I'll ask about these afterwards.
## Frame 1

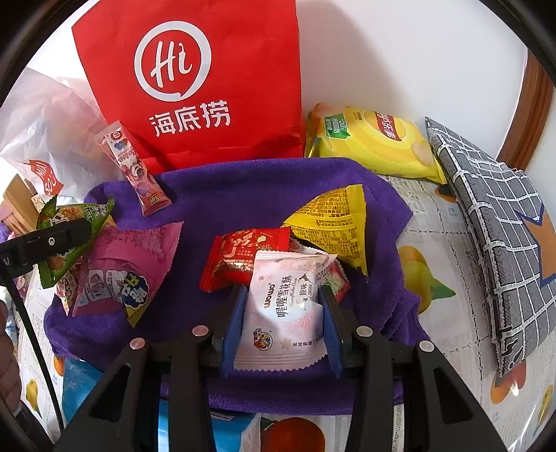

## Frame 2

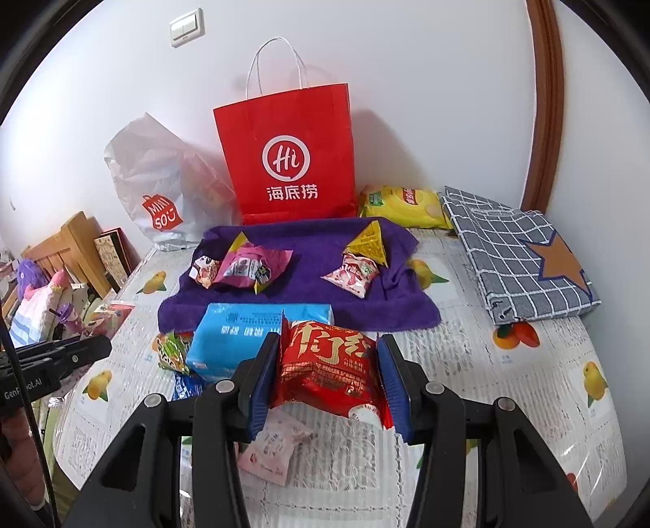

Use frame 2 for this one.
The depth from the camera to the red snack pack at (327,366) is 94 mm.
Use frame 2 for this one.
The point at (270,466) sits 176 mm from the camera.
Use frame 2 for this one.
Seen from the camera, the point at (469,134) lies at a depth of 419 mm.
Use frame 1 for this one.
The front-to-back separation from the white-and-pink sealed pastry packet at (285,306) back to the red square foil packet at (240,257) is 49 mm.
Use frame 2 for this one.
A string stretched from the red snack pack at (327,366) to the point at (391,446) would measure 173 mm.
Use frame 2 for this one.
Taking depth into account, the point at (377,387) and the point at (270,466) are 168 mm apart.
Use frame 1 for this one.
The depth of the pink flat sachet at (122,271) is 123 mm.
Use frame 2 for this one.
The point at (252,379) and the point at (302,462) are 178 mm apart.
